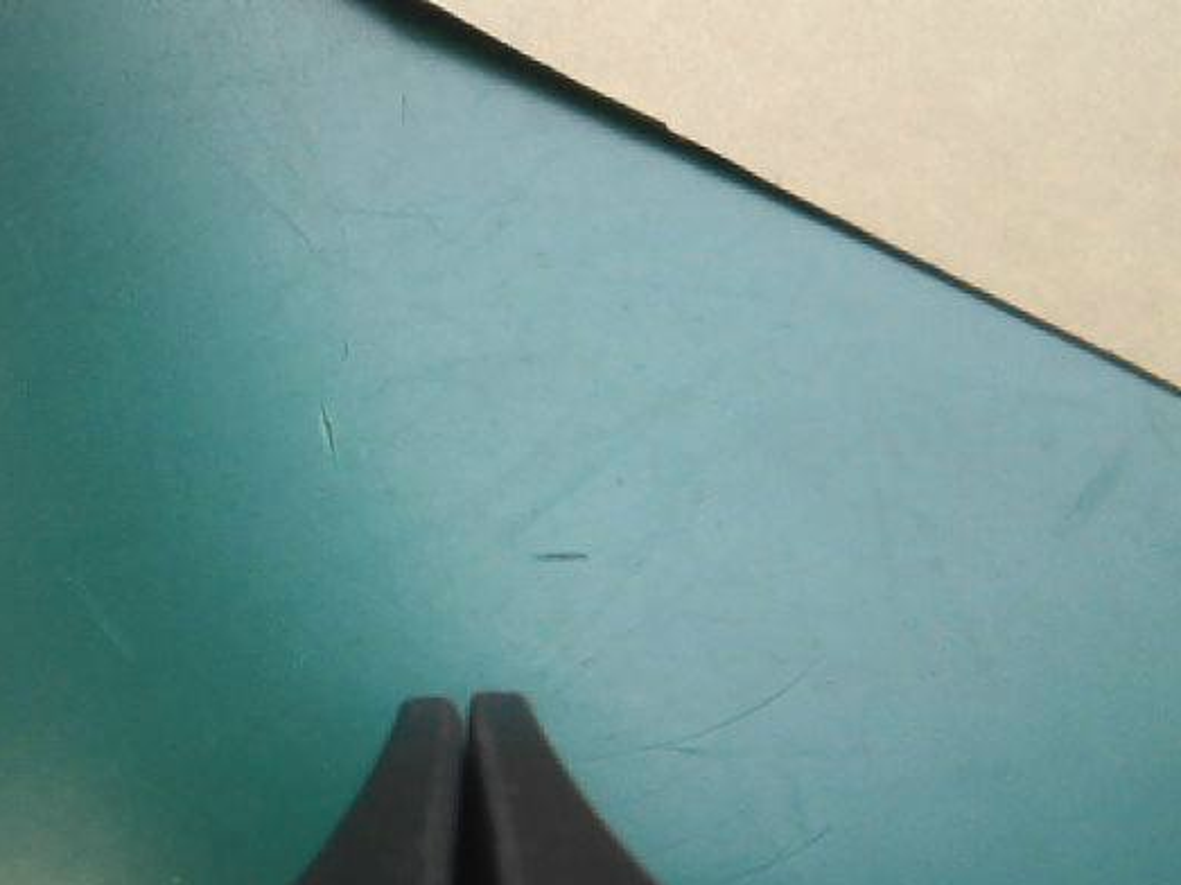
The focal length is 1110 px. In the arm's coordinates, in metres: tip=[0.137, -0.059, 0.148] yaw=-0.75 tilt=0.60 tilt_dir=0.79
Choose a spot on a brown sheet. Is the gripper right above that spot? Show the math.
Brown sheet: at (915, 134)
Spot straight below the gripper: (458, 770)
Offset right in the image ≈ 0.093 m
Offset up in the image ≈ 0.120 m
Image right, in the arm's axes = (cos(yaw), sin(yaw)) = (cos(-0.75), sin(-0.75)) = (0.732, -0.682)
Image up, in the arm's axes = (-sin(yaw), cos(yaw)) = (0.682, 0.732)
Move = offset right × image right + offset up × image up = 0.093 × (0.732, -0.682) + 0.120 × (0.682, 0.732) = (0.150, 0.024) m
Goal = tip + move = (0.137, -0.059) + (0.150, 0.024) = (0.287, -0.035) m
Distance to move = √(0.150² + 0.024²) = 0.152 m
Lined up (within 0.02 m)? 0.152 ≥ 0.02, so no
